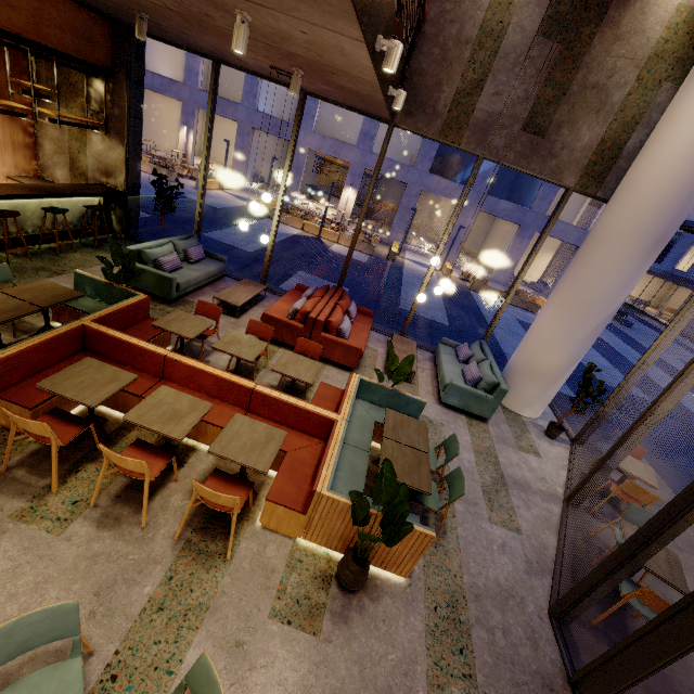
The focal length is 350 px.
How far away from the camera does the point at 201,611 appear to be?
2971mm

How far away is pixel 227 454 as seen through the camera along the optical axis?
3.49 m

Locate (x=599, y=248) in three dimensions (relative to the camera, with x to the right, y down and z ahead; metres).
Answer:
(4.67, -1.82, 6.43)

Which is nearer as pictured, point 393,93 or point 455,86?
point 393,93

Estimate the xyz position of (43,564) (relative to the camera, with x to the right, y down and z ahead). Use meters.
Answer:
(-2.54, 1.82, 2.91)

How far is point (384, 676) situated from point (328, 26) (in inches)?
229

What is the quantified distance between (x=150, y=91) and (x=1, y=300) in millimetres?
27749

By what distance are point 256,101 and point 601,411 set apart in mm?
25589

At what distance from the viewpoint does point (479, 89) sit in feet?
22.4

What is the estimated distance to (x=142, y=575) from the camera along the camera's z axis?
3.06 meters

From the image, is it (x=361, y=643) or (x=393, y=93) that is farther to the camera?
(x=393, y=93)

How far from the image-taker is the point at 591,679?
323cm

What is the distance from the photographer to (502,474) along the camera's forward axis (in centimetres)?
583

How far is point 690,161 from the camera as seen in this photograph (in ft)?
18.0

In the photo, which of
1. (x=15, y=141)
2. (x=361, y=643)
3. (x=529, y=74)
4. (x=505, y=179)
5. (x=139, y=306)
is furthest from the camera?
(x=505, y=179)

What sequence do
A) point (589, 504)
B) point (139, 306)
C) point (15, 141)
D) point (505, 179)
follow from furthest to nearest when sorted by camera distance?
point (505, 179) > point (15, 141) > point (589, 504) > point (139, 306)

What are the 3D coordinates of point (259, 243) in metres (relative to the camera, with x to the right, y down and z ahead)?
(-3.66, -4.35, 14.56)

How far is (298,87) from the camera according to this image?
18.3 ft

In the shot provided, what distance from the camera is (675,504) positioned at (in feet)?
9.99

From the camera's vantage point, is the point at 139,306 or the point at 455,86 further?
the point at 455,86

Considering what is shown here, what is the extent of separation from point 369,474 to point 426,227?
30.0 meters

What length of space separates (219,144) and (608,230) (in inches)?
1336

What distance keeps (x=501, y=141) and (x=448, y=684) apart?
856 cm
